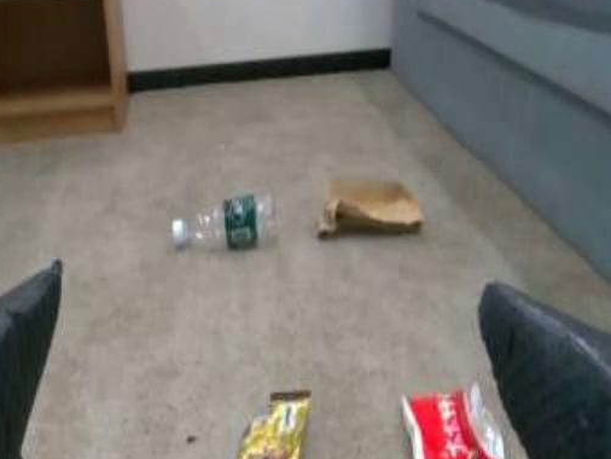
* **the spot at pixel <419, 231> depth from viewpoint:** 1.098 m.
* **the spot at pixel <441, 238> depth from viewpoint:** 1.080 m.
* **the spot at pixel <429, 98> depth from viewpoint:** 1.629 m.
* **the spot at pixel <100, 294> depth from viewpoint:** 0.921 m.
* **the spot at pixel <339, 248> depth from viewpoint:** 1.047 m.
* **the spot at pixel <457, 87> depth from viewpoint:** 1.430 m.
